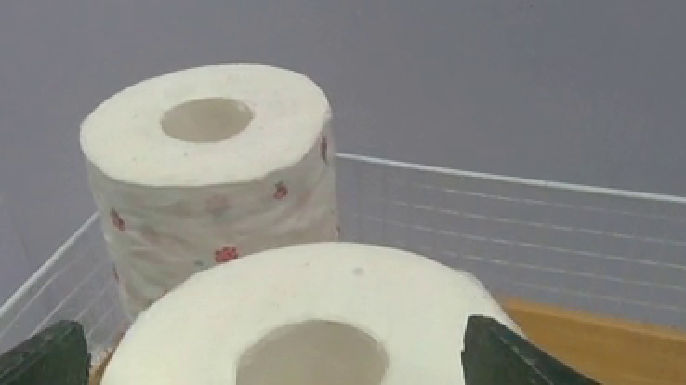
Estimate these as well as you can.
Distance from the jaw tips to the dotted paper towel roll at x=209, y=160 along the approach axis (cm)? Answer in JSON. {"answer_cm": 12.3}
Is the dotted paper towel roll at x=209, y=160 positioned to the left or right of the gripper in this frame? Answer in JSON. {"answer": "left"}
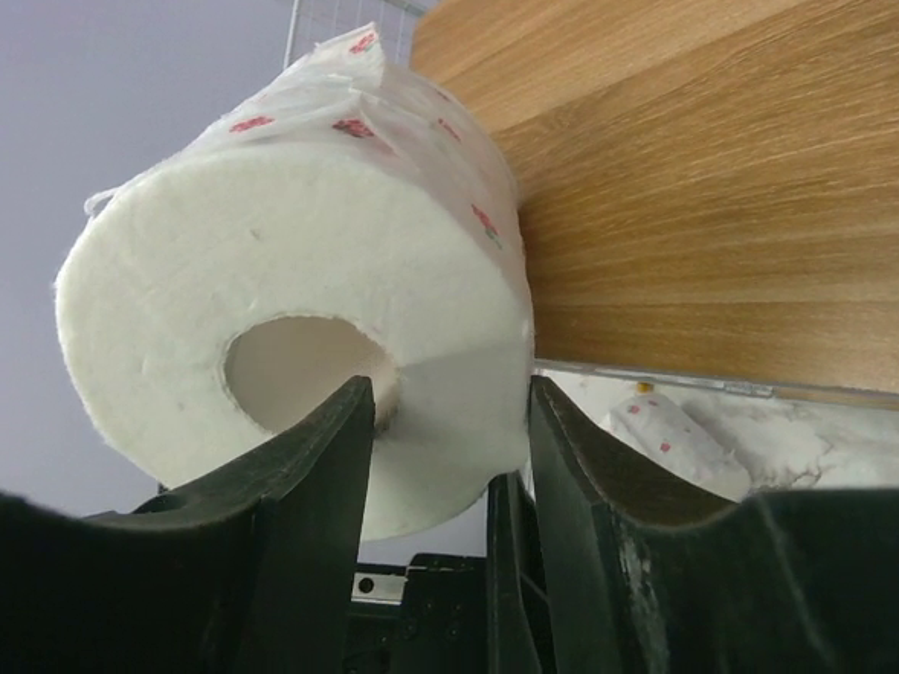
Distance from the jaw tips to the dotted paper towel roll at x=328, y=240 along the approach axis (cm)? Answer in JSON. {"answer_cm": 0.5}
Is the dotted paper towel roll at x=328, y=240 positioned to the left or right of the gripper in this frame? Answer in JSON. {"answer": "left"}
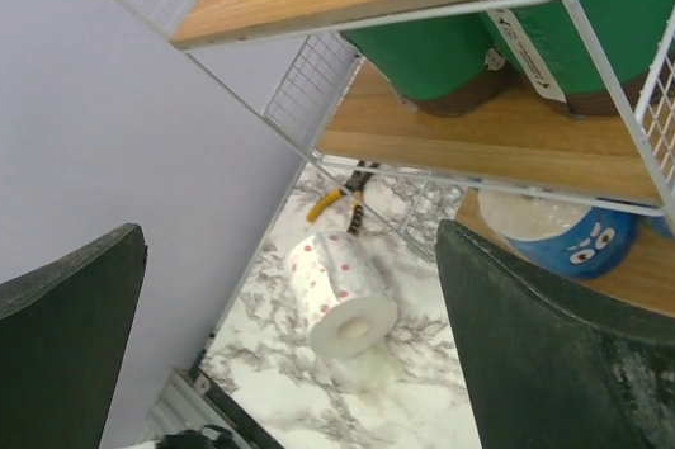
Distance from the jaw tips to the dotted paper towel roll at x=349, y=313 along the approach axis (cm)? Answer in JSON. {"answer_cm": 15.8}
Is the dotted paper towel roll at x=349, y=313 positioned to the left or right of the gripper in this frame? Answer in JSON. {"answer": "right"}
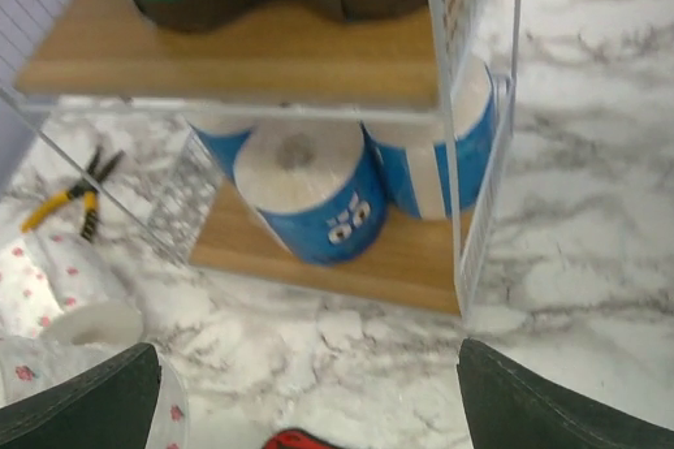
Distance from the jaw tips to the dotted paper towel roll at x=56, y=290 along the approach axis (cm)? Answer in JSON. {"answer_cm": 21.2}
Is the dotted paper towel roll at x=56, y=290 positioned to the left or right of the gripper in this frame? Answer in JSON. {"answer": "left"}
